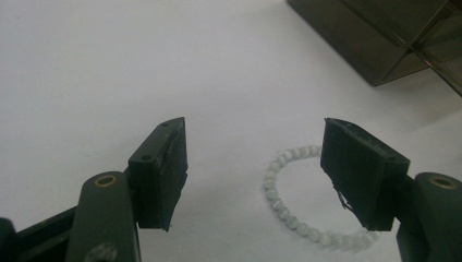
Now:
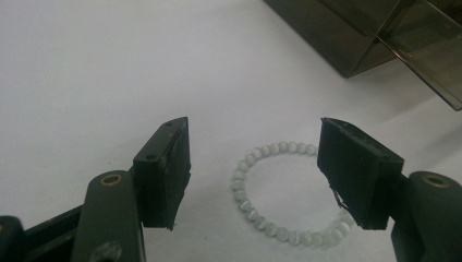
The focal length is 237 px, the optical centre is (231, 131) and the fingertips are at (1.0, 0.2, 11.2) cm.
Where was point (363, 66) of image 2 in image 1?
[393, 75]
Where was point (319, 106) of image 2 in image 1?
[343, 113]
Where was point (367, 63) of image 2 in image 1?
[397, 73]
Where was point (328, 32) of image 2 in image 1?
[358, 40]
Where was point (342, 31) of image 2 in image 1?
[373, 40]
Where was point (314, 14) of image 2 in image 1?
[344, 22]
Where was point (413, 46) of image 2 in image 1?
[444, 57]
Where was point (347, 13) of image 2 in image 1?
[379, 23]
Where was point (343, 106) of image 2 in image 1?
[369, 114]
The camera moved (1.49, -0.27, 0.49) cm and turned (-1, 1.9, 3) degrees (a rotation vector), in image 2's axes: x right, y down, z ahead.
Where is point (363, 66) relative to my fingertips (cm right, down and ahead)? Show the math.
Match in image 1: (393, 75)
Lens distortion: small
Without the rotation = (393, 75) rotated by (1, -1.9, -3) degrees = (379, 64)
Disparity in x = 379 - 363 = 16 px
Pixels from centre = 379 - 231 = 148 px
Depth = (focal length * move right - pixels from centre * move ahead) / disparity = (237 * 1.49 - 148 * 0.49) / 16 = (353.13 - 72.52) / 16 = 280.61 / 16 = 17.5 cm
Right of the camera = (x - centre x) * depth / focal length = (363 - 231) * 17.5 / 237 = 9.7 cm
Down from the camera = (y - centre y) * depth / focal length = (66 - 131) * 17.5 / 237 = -4.8 cm
From the fingertips = (right, down, depth) - fingertips = (9.7, -4.8, 17.5) - (1.0, 0.2, 11.2) = (8.7, -5.0, 6.3) cm
Between the fingers? no
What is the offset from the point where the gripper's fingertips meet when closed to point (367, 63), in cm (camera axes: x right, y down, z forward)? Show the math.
Match in image 1: (397, 73)
Lens distortion: small
Without the rotation = (397, 73) rotated by (1, -1.9, -3) degrees = (383, 62)
Disparity in x = 383 - 367 = 16 px
Pixels from centre = 383 - 231 = 152 px
Depth = (focal length * move right - pixels from centre * move ahead) / disparity = (237 * 1.49 - 152 * 0.49) / 16 = (353.13 - 74.48) / 16 = 278.65 / 16 = 17.4 cm
Right of the camera = (x - centre x) * depth / focal length = (367 - 231) * 17.4 / 237 = 10.0 cm
Down from the camera = (y - centre y) * depth / focal length = (63 - 131) * 17.4 / 237 = -5.0 cm
From the fingertips = (right, down, depth) - fingertips = (10.0, -5.0, 17.4) - (1.0, 0.2, 11.2) = (9.0, -5.2, 6.2) cm
Between the fingers? no
